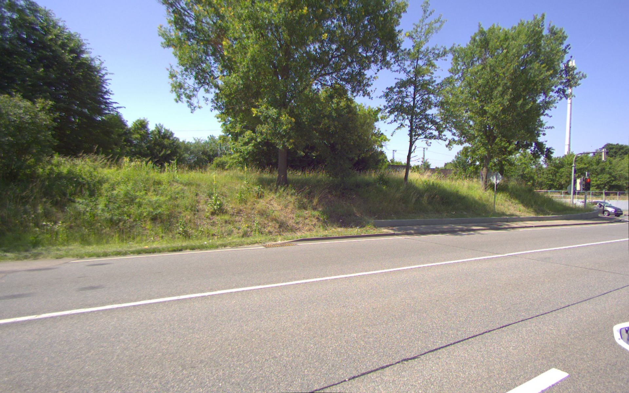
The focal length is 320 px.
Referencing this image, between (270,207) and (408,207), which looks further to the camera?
(408,207)

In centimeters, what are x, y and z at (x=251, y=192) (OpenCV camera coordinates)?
(-302, -27, 1494)

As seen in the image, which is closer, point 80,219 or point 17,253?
point 17,253

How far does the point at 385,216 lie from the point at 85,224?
12256mm

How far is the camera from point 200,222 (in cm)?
1230

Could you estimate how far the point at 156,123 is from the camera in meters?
51.1

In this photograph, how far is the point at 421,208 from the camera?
60.1ft

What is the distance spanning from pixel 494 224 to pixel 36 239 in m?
18.4

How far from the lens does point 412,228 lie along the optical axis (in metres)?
13.7

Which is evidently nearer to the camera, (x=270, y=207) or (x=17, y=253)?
(x=17, y=253)

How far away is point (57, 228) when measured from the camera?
9248 millimetres

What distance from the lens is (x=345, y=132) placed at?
14991 millimetres

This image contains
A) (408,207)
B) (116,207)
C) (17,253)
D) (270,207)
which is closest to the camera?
(17,253)

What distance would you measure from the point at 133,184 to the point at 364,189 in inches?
471

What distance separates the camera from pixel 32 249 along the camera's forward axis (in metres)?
7.69

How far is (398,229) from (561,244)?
5437 millimetres

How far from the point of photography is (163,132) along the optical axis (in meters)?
51.3

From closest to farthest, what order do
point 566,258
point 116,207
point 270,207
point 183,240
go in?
1. point 566,258
2. point 183,240
3. point 116,207
4. point 270,207

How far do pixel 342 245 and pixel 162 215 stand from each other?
6.81m

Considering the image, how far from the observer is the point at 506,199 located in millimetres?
25349

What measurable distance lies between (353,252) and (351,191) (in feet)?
33.8

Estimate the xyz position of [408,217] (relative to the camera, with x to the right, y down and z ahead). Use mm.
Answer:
(4330, 859, 15205)

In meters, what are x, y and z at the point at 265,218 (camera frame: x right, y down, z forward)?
(-2.19, 0.82, 13.75)
